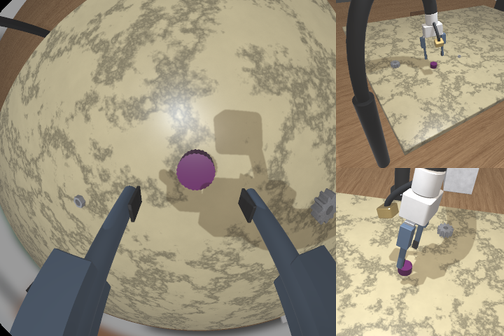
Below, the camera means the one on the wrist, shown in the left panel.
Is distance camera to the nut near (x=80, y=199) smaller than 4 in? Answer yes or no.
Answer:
No
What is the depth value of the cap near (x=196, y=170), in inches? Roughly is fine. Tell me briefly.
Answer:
The camera is separated from the cap near (x=196, y=170) by 6 in.
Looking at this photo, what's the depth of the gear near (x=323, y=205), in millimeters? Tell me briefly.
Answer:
From the lens, the gear near (x=323, y=205) is about 115 mm away.
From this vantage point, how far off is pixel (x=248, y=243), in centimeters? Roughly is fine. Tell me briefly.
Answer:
Along the camera's viewing axis, pixel (x=248, y=243) is 18 cm out.
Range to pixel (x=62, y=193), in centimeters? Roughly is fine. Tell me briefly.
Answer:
The distance from the camera to pixel (x=62, y=193) is 24 cm.
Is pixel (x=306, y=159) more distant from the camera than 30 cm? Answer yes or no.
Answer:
No
